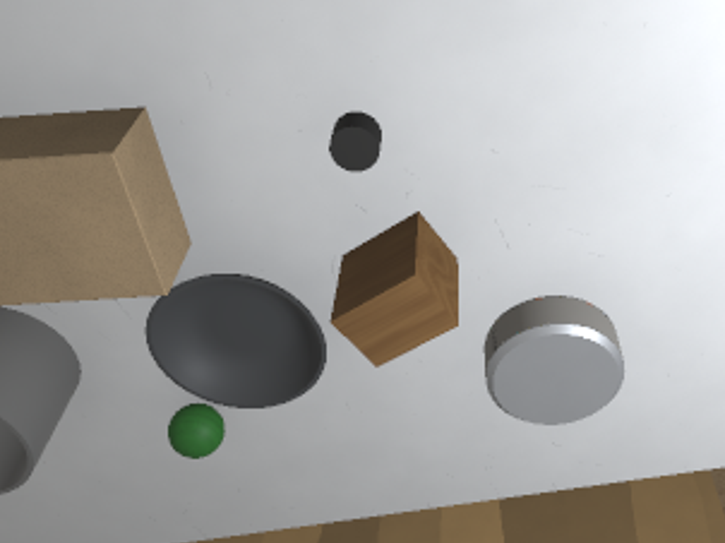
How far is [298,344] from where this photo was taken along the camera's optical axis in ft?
1.65

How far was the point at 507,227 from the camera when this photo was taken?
0.44 metres

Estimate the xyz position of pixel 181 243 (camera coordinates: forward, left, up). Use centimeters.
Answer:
(45.4, 9.9, 1.5)

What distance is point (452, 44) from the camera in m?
0.39

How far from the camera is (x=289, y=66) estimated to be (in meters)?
0.40

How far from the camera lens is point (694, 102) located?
1.273ft

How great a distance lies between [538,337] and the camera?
445mm

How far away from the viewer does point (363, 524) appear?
980 mm

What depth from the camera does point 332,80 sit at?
40.2 centimetres

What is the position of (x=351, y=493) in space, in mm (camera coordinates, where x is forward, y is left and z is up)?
(598, 6, -169)

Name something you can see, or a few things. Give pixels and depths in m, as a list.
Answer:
- box (30, 207): 0.404 m
- ball (195, 431): 0.523 m
- can (553, 361): 0.455 m
- cap (356, 142): 0.402 m
- bowl (236, 342): 0.509 m
- block (397, 291): 0.402 m
